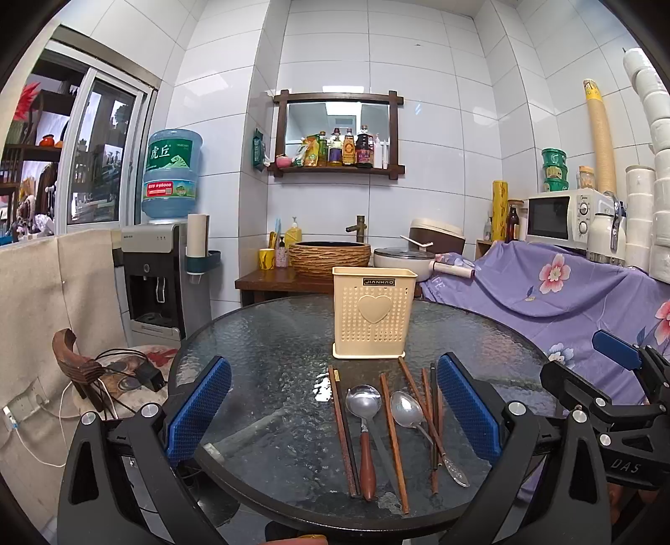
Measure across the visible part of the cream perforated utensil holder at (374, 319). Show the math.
True size ≈ 13.1 cm
Edge pixels: (334, 312), (410, 312)
Size in pixels = 410 − 334 = 76 px
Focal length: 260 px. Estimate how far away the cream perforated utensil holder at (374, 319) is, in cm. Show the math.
Depth = focal length × true size ÷ size in pixels = 260 × 13.1 ÷ 76 = 44.8 cm
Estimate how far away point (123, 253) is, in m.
0.816
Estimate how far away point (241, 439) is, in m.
0.240
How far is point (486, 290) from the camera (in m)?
0.894
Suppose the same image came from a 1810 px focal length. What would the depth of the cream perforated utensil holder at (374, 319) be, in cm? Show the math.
Depth = focal length × true size ÷ size in pixels = 1810 × 13.1 ÷ 76 = 312.0 cm
